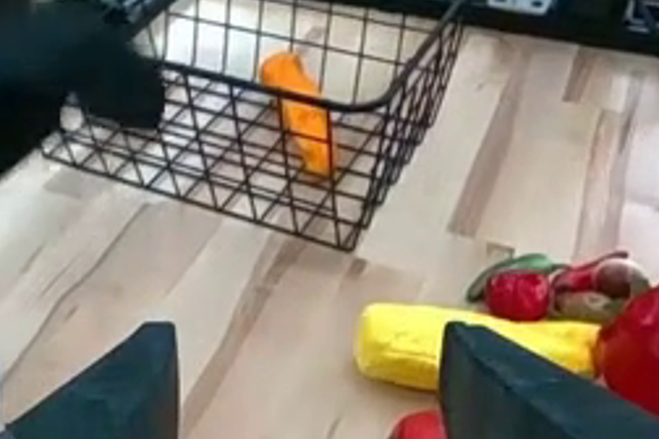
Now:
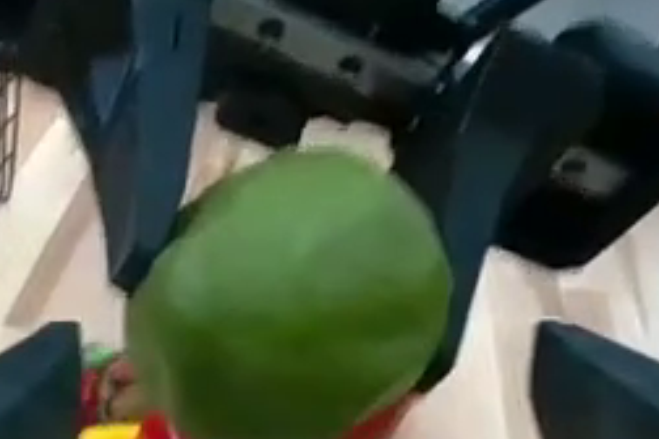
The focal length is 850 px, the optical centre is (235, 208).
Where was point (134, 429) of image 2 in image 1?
[593, 328]
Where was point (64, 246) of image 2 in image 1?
[488, 170]
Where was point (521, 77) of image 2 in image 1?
moved
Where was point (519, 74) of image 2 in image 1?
moved
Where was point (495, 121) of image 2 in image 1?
moved
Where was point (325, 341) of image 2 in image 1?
moved
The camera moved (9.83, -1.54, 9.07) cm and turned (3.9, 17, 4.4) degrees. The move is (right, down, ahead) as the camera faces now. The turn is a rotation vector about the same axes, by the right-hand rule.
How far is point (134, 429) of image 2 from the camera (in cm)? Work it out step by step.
Same point in image 1: (593, 328)
Lens distortion: small
Without the rotation = (593, 328) rotated by (-3.9, -17, -4.4) degrees = (334, 360)
Disparity in x = 334 - 134 = 200 px
Pixels from centre = 334 - 235 = 99 px
Depth = (focal length × move right - pixels from centre × move ahead) / disparity = (850 × 9.83 - 99 × 9.07) / 200 = (8355.5 - 897.93) / 200 = 7457.57 / 200 = 37.3 cm
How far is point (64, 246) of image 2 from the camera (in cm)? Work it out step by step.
Same point in image 1: (488, 170)
Lens distortion: small
Without the rotation = (488, 170) rotated by (-3.9, -17, -4.4) degrees = (227, 220)
Disparity in x = 227 - 64 = 163 px
Pixels from centre = 227 - 235 = -8 px
Depth = (focal length × move right - pixels from centre × move ahead) / disparity = (850 × 9.83 - (-8) × 9.07) / 163 = (8355.5 - (-72.56)) / 163 = 8428.06 / 163 = 51.7 cm
